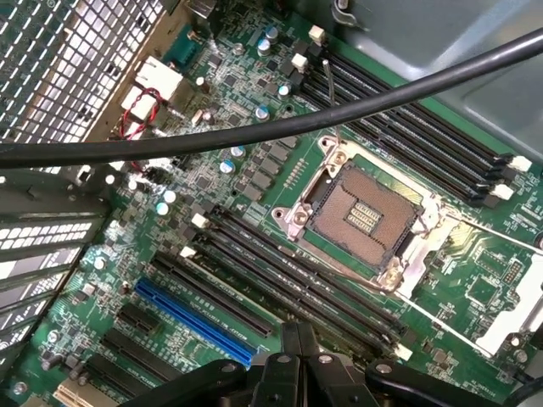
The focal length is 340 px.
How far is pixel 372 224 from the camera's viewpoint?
21.9 cm

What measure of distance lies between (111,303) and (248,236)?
0.10 meters

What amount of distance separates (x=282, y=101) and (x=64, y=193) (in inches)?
5.79

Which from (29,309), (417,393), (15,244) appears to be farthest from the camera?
(29,309)

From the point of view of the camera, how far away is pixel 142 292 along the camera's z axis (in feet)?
0.70

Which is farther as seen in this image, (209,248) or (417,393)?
(209,248)

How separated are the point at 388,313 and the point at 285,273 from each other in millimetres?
72

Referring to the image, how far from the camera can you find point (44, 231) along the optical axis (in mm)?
170

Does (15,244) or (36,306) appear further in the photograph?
(36,306)

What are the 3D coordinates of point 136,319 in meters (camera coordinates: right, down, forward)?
(-0.086, 0.072, 0.213)

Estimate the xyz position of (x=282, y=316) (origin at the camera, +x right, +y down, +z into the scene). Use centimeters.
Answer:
(0.7, 7.1, 21.5)

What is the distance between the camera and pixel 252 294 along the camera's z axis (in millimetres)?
214

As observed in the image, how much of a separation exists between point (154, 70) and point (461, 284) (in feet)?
0.77

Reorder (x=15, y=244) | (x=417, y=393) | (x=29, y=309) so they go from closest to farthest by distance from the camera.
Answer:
(x=417, y=393)
(x=15, y=244)
(x=29, y=309)

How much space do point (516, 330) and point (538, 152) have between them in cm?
11.5

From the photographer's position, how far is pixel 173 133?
22.4cm

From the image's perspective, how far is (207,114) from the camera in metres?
0.21

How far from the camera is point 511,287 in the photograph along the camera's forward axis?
8.53 inches

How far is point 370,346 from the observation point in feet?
0.71

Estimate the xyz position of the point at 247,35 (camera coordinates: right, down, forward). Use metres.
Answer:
(-0.016, -0.116, 0.223)

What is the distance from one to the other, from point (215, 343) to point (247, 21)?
213 mm

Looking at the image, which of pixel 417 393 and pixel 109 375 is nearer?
pixel 417 393

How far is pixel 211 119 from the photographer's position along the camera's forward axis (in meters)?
0.21
